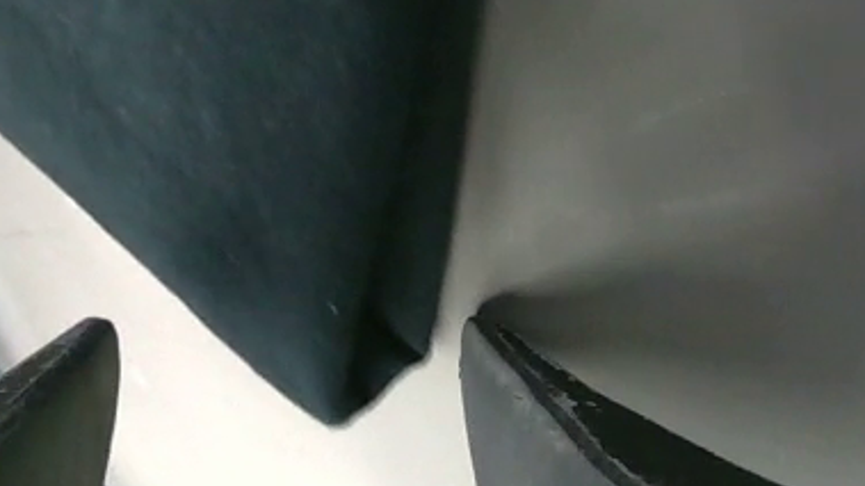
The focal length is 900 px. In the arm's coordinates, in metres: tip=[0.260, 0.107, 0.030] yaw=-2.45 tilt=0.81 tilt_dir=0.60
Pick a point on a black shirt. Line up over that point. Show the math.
Black shirt: pixel (348, 377)
Spot straight below the gripper: (326, 306)
Error right in the picture: about 0.005 m
Error up in the picture: about -0.016 m
Picture right, in the arm's axes = (cos(yaw), sin(yaw)) = (cos(-2.45), sin(-2.45)) = (-0.770, -0.638)
Picture up, in the arm's axes = (-sin(yaw), cos(yaw)) = (0.638, -0.770)
Move = error right * picture right + error up * picture up = 0.005 * (-0.770, -0.638) + (-0.016) * (0.638, -0.770) = (-0.014, 0.009) m
New position = tip + move = (0.260, 0.107) + (-0.014, 0.009) = (0.246, 0.116) m
Distance to move = sqrt((-0.014)^2 + 0.009^2) = 0.017 m
Already lined up (within 0.02 m)? 0.017 < 0.02, so yes
